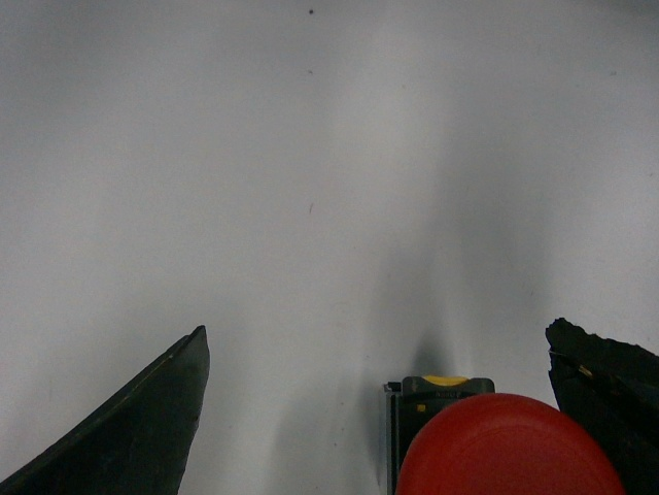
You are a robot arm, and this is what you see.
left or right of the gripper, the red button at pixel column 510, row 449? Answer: right
